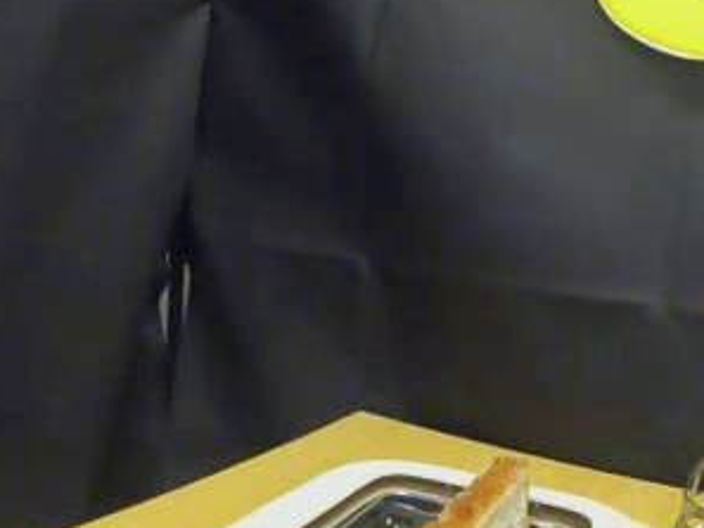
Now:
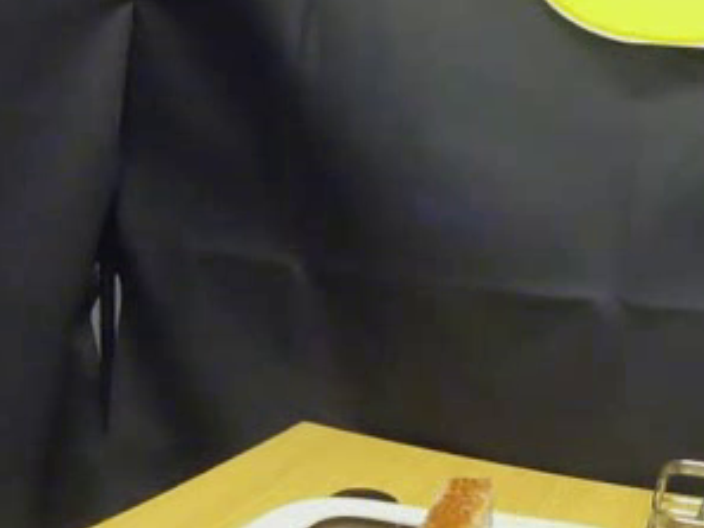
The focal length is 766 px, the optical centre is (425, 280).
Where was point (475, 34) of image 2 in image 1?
[539, 45]
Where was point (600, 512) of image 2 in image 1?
[637, 504]
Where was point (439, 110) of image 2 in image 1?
[504, 117]
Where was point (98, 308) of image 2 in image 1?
[167, 297]
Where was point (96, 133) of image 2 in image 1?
[172, 129]
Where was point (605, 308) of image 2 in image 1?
[655, 313]
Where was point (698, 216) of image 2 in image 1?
out of view
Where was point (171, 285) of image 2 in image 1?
[240, 276]
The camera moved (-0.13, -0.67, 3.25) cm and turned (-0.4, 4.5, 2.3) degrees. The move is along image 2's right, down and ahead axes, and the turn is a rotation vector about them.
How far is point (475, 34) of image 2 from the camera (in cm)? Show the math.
In image 1: (539, 45)
Lens distortion: too large to triangulate
Estimated depth ≈ 68.9 cm
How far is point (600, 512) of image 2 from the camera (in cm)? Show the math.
In image 1: (637, 504)
Lens distortion: too large to triangulate
Estimated depth ≈ 59.8 cm
